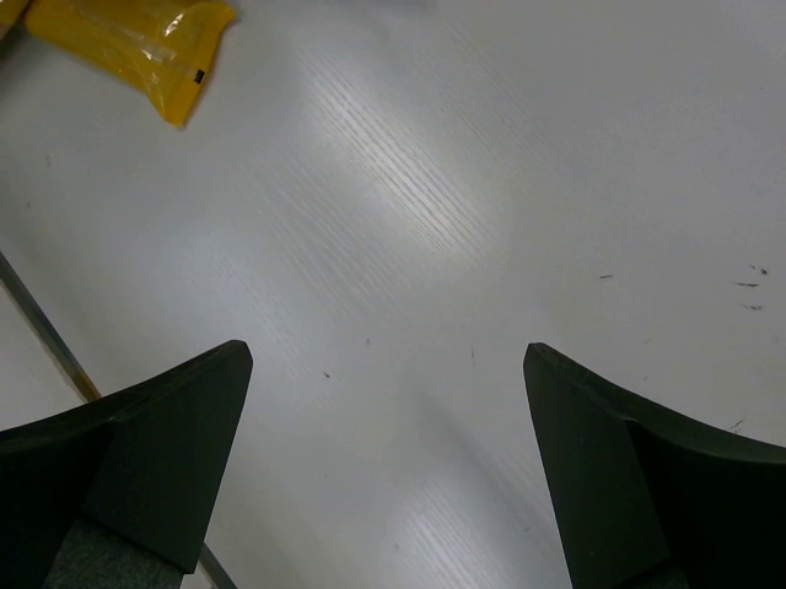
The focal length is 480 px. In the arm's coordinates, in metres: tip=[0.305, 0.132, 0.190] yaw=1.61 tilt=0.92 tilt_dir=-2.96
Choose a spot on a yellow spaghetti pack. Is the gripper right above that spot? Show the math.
Yellow spaghetti pack: pixel (156, 43)
Spot straight below the gripper: (445, 330)
Offset right in the picture ≈ -0.203 m
Offset up in the picture ≈ 0.202 m
Picture right, in the arm's axes = (cos(yaw), sin(yaw)) = (cos(1.61), sin(1.61)) = (-0.039, 0.999)
Picture up, in the arm's axes = (-sin(yaw), cos(yaw)) = (-0.999, -0.039)
Move = offset right × picture right + offset up × picture up = -0.203 × (-0.039, 0.999) + 0.202 × (-0.999, -0.039) = (-0.194, -0.211) m
Goal = tip + move = (0.305, 0.132) + (-0.194, -0.211) = (0.111, -0.079) m
Distance to move = √((-0.194)² + (-0.211)²) = 0.287 m
Lined up (within 0.02 m)? 0.287 ≥ 0.02, so no
